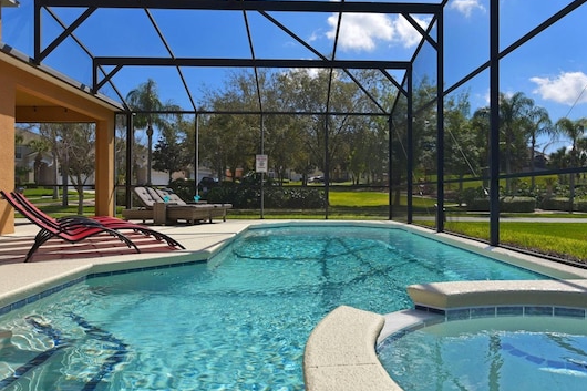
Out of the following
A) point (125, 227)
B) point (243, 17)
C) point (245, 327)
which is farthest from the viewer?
point (243, 17)

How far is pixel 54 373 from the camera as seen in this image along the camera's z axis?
7.95 feet

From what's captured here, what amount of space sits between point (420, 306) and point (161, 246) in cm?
406

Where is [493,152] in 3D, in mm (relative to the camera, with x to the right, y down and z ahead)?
(3100, -670, 6669)

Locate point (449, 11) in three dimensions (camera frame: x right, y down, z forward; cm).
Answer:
(307, -362, 850)

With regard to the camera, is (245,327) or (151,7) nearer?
(245,327)

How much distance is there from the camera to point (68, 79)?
8.86 meters

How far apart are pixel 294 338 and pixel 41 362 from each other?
1.47m

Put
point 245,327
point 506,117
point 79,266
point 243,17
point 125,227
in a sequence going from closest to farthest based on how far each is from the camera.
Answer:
point 245,327
point 79,266
point 125,227
point 506,117
point 243,17

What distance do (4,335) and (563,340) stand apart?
11.9ft

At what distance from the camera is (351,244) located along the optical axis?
814 cm

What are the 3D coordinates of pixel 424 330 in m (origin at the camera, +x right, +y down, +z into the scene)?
(0.88, 0.91, 2.91)

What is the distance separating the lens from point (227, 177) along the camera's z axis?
78.1 ft

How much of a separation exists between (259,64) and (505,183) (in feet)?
20.4

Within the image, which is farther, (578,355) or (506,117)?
(506,117)

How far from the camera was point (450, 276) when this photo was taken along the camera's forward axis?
5032 mm

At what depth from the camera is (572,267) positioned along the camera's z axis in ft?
15.3

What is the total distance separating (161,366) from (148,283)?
7.57ft

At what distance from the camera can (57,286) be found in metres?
4.12

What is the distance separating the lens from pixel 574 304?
125 inches

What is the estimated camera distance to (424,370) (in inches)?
92.0

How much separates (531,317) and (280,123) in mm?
15822

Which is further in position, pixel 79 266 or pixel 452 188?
pixel 452 188
